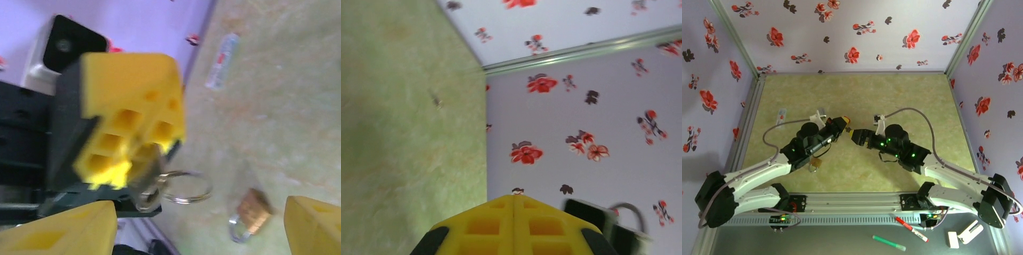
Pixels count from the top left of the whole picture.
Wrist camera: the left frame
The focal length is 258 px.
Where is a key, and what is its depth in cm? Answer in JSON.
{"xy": [147, 182], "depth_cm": 12.5}
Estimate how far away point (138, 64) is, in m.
0.107
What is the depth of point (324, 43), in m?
0.358
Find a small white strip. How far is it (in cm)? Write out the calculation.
Position in the image: (222, 61)
Edge pixels: (212, 88), (233, 33)
Size in pixels = sqrt((233 - 212)^2 + (88 - 33)^2) = 59 px
Actual size ≈ 13.0 cm
Distance = focal length * actual size / size in pixels = 258 * 13.0 / 59 = 56.8 cm
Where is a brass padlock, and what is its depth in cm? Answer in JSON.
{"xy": [251, 212], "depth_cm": 33.9}
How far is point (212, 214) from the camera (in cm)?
42.4
